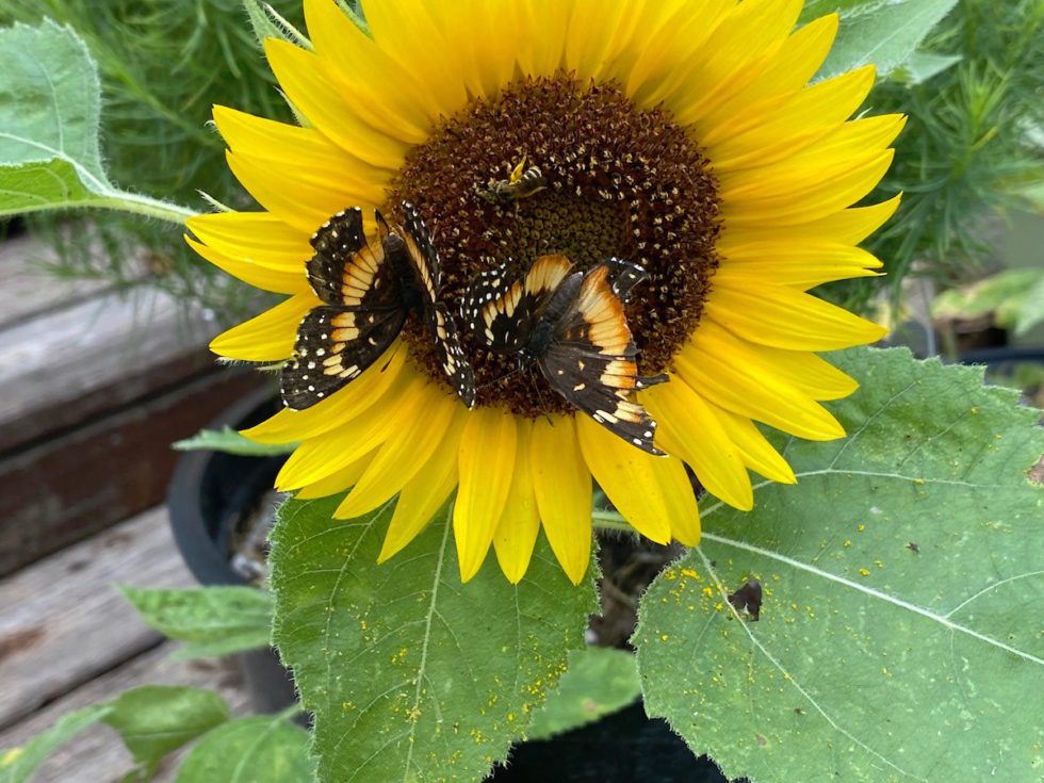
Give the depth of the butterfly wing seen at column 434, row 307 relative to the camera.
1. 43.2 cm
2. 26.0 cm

2

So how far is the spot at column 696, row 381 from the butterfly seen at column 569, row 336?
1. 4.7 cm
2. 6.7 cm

1

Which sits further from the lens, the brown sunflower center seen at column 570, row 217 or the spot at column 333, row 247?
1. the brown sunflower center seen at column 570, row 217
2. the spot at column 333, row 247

1

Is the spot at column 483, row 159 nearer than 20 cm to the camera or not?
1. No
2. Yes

1

